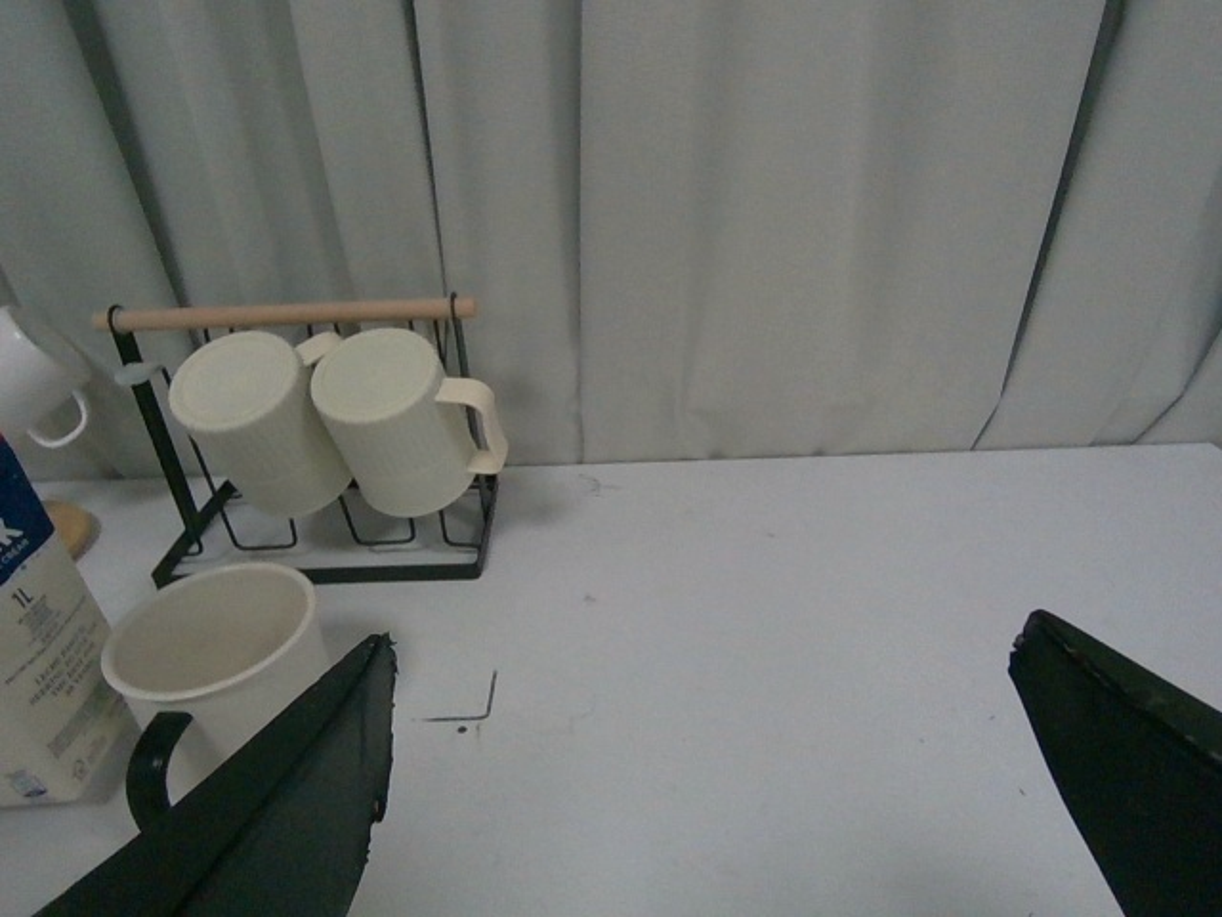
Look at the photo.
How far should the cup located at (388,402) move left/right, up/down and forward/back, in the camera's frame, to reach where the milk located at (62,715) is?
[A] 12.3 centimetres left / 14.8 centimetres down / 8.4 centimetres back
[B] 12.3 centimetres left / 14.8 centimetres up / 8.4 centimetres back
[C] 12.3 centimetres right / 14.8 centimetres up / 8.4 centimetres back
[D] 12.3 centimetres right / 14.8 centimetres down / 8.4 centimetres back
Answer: A
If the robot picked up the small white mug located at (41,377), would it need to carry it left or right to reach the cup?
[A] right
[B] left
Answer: A
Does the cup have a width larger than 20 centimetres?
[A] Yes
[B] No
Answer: B
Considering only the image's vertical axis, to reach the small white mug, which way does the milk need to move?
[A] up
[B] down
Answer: A
